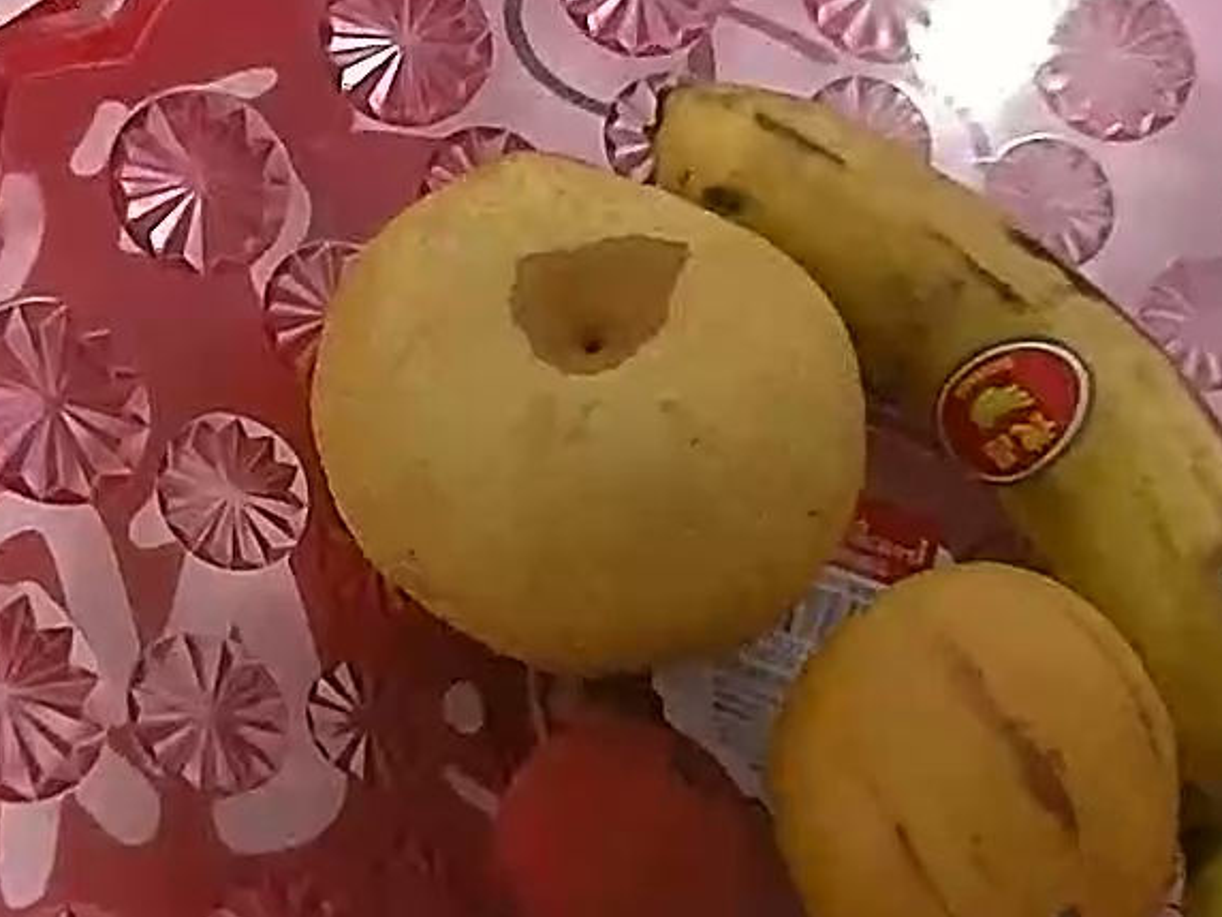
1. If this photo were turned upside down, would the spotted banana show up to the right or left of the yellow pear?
left
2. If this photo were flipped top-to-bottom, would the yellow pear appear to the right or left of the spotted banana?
left
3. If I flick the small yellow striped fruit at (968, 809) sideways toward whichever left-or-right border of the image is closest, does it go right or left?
right
